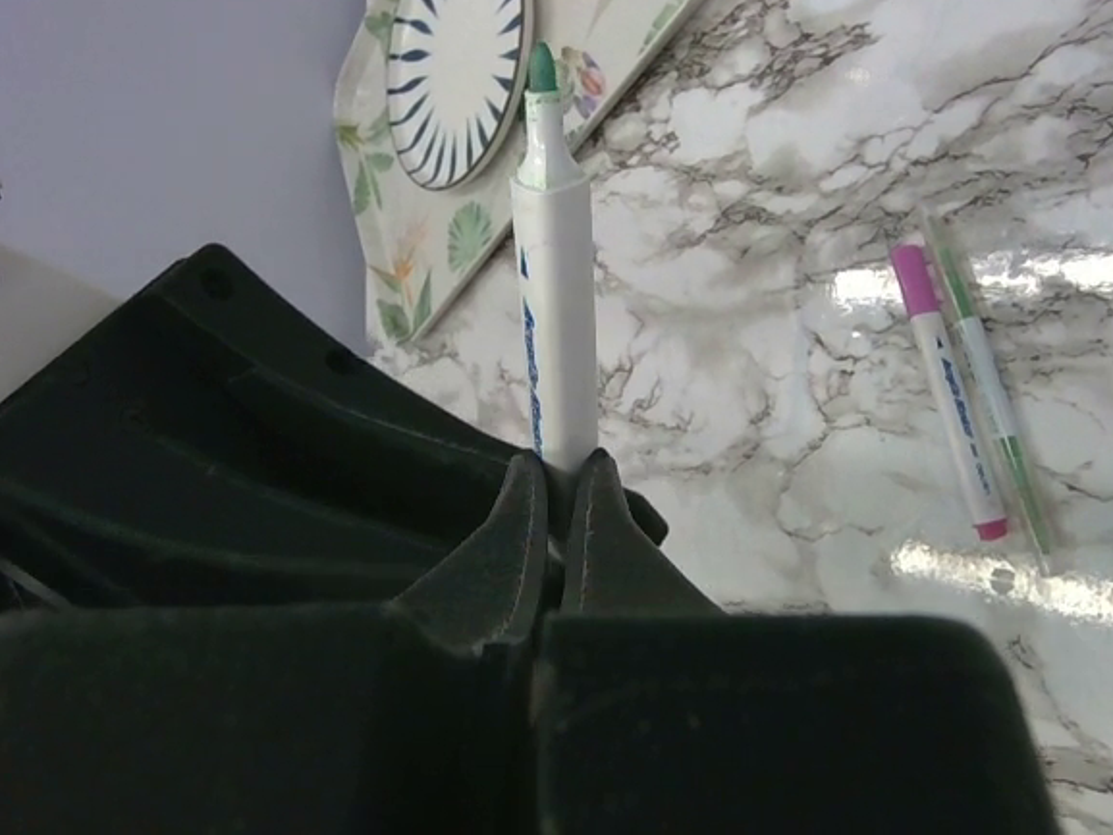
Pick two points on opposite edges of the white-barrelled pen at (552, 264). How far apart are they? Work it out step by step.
True size ≈ 1.2 cm
Edge pixels: (518, 266), (593, 262)
Size in the image = √((593 - 518)² + (266 - 262)²) = 75 px
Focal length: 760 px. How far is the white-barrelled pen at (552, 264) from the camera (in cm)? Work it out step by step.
Distance from the camera = focal length × true size / size in the image = 760 × 1.2 / 75 = 12.2 cm
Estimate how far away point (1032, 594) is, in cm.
28.8
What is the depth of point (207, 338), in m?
0.17
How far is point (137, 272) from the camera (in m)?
0.66
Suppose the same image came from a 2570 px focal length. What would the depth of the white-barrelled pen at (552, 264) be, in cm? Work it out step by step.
Distance from the camera = focal length × true size / size in the image = 2570 × 1.2 / 75 = 41.1 cm
